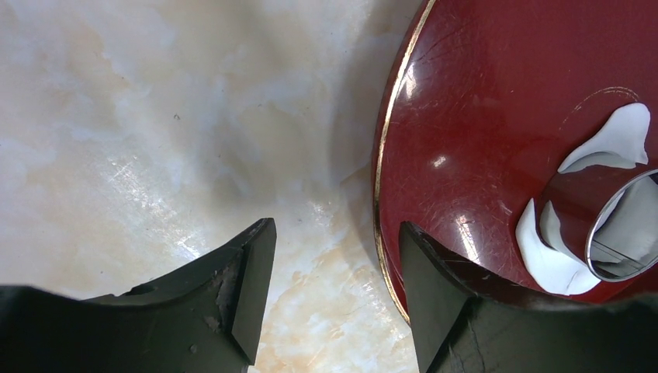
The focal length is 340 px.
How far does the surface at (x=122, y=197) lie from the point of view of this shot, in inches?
5.6 inches

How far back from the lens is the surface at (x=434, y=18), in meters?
0.145 meters

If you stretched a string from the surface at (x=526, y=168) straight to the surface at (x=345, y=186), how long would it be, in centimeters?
10.6 centimeters

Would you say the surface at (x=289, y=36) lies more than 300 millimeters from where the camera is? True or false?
false

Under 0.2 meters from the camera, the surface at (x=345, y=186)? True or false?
true

